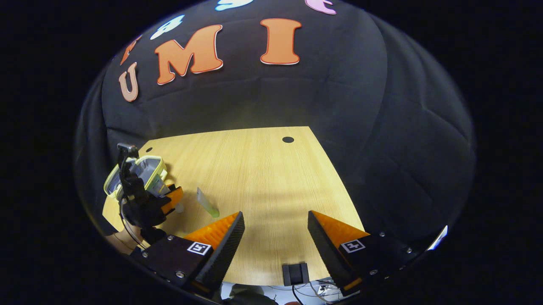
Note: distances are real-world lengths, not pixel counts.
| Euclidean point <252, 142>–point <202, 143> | 27.0 cm |
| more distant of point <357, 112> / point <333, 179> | Point <357, 112> |
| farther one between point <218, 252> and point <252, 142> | Point <252, 142> |
